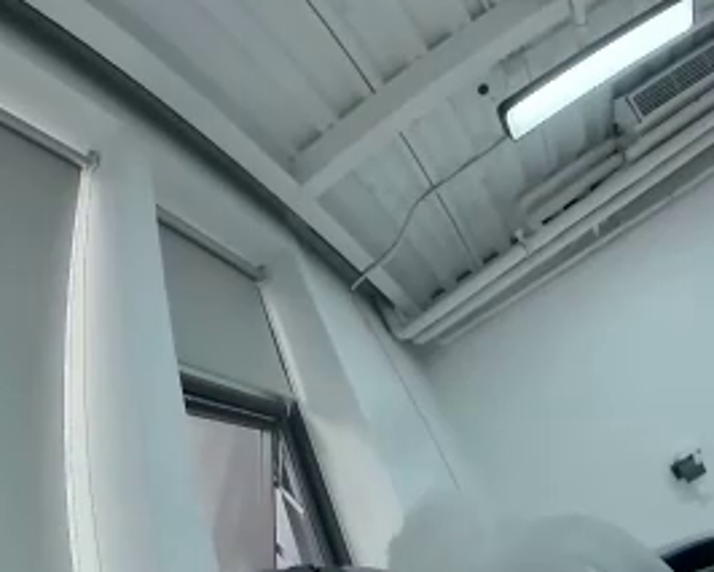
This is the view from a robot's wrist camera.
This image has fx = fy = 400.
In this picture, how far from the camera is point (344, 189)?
2.00 metres or so.

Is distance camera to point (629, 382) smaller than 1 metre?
No.

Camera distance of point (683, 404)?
I'd estimate 1.91 metres.

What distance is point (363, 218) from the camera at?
About 2.18 metres from the camera.

